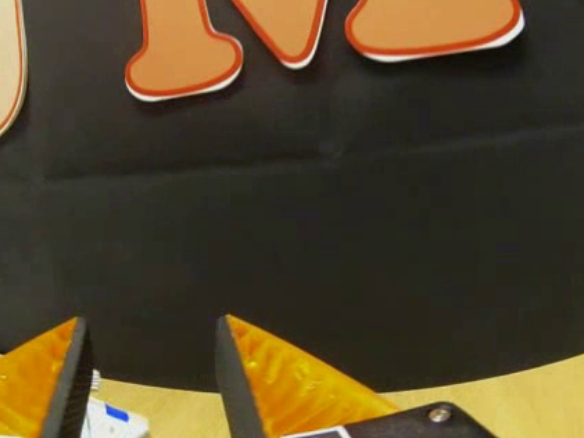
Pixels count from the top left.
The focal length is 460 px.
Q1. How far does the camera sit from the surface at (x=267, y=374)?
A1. 118 mm

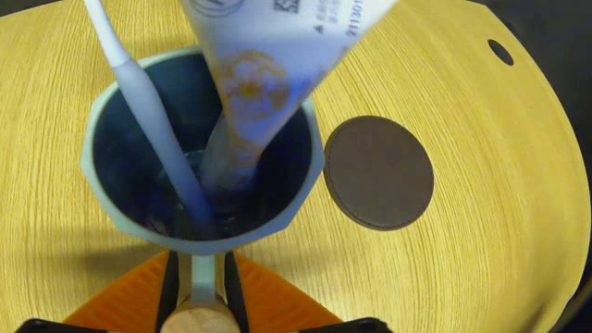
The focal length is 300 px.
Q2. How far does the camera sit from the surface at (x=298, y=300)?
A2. 95 mm

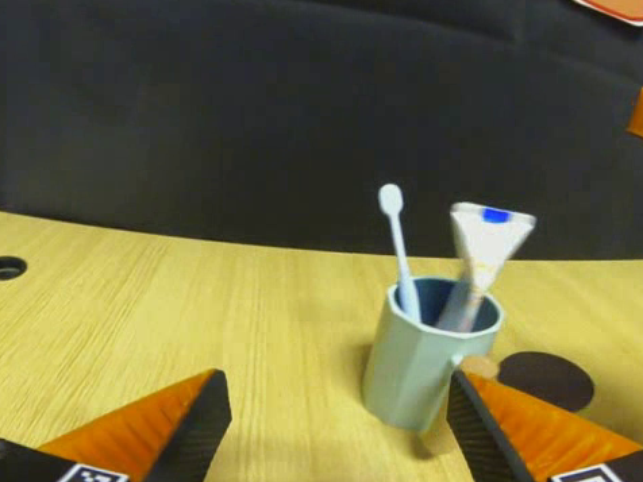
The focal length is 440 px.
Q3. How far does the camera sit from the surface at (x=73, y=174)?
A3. 426 mm

